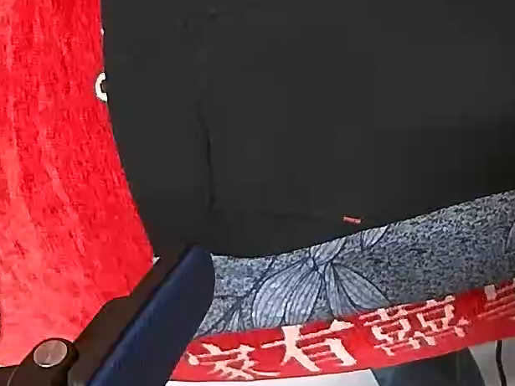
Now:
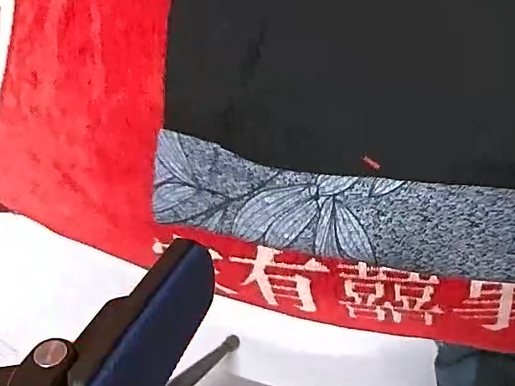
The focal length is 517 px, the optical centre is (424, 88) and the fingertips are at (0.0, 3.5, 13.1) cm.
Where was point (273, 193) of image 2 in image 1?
[277, 277]
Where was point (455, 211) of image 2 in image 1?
[444, 234]
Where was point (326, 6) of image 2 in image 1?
[255, 91]
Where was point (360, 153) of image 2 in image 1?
[340, 215]
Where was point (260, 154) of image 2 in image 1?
[251, 248]
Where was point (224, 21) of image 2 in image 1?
[168, 138]
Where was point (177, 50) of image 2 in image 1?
[137, 179]
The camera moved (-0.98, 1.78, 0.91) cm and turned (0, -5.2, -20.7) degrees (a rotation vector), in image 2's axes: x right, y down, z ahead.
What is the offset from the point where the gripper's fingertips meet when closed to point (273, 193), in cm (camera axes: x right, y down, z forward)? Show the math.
Match in image 1: (277, 277)
Lens distortion: too large to triangulate
Depth by eye ≈ 25.8 cm
Right of the camera ≈ -7.9 cm
Down from the camera ≈ 5.4 cm
From the fingertips = (right, down, depth) − fingertips = (-7.9, 5.4, 25.8) − (0.0, 3.5, 13.1) = (-7.9, 1.9, 12.7) cm
Is that point where the fingertips would close? no
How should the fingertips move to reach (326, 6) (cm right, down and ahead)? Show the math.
Match in image 1: (255, 91)
Lens distortion: small
Without the rotation = (255, 91) rotated by (0, 5.2, 20.7) degrees = (314, 41)
Parallax in y = 41 − 6 = 35 px
Pixels from centre = 41 − 88 = -47 px
Depth = (focal length × move down − pixels from centre × move ahead) / parallax = (517 × 1.78 − (-47) × 0.91) / 35 = (920.26 − (-42.77)) / 35 = 963.03 / 35 = 27.5 cm
Right of the camera ≈ -5.4 cm
Down from the camera ≈ -4.5 cm
From the fingertips = (right, down, depth) − fingertips = (-5.4, -4.5, 27.5) − (0.0, 3.5, 13.1) = (-5.4, -8.0, 14.4) cm
Is that point where the fingertips would close? no
